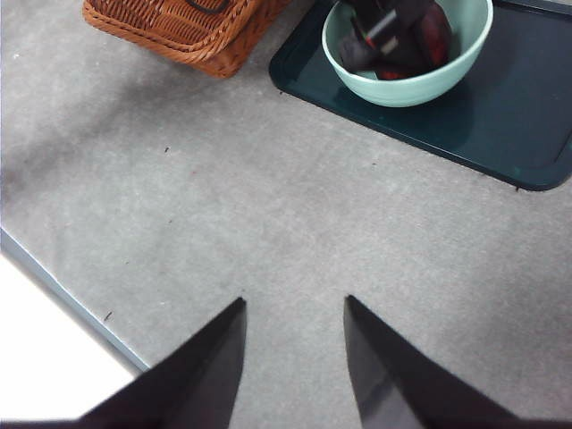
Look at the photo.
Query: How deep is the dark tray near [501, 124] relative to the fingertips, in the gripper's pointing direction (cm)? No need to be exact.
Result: 20
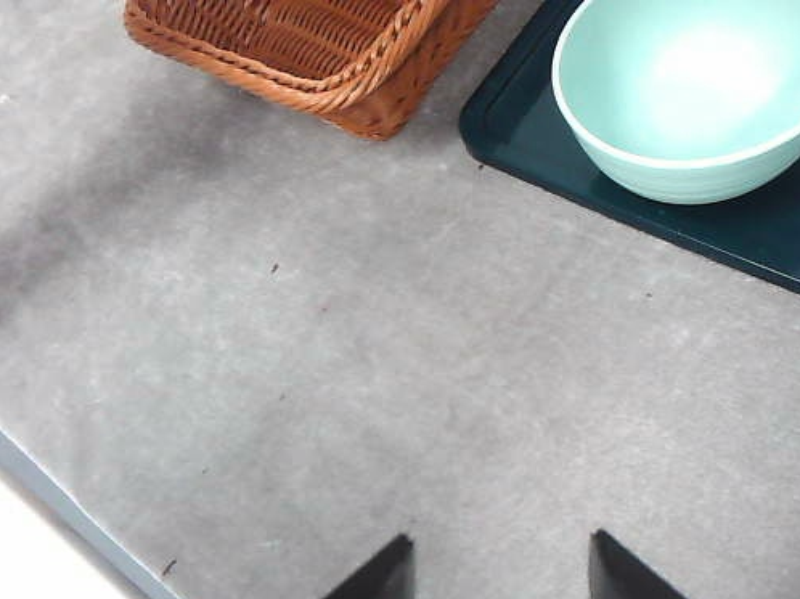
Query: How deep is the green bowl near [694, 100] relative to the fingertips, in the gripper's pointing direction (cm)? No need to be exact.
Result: 27
